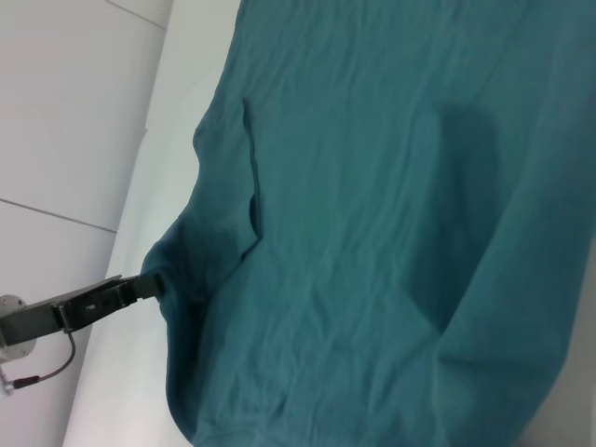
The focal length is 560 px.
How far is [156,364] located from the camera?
1.983 ft

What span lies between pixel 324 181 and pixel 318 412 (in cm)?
15.9

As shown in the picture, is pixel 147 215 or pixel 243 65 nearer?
pixel 243 65

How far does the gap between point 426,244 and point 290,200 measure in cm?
18.5

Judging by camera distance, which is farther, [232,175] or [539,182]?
[232,175]

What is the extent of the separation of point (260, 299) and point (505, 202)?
22.9cm

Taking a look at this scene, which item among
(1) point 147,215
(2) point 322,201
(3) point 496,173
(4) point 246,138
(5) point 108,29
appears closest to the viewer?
(3) point 496,173

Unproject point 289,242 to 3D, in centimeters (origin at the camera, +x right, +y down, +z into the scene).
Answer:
(-1.1, 1.2, 42.3)

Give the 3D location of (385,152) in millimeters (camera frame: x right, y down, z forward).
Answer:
(50, -46, 350)

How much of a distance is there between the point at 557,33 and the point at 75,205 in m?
0.843

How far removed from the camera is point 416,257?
26.8 centimetres

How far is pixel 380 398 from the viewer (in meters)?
0.292

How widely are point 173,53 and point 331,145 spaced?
24.58 inches

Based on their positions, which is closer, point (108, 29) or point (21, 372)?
point (21, 372)

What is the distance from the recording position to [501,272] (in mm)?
245

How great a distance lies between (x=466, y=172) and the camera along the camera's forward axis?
0.278 metres

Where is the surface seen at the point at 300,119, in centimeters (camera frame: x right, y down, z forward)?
(-0.3, -8.7, 46.3)

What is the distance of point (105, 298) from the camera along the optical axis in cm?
51.3

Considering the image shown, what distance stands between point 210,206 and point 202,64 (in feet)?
0.925

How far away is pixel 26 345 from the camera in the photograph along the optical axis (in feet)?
1.764

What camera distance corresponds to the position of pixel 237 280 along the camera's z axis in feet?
1.584

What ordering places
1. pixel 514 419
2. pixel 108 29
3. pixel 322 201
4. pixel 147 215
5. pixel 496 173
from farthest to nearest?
pixel 108 29
pixel 147 215
pixel 322 201
pixel 496 173
pixel 514 419

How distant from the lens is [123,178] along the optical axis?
39.00 inches
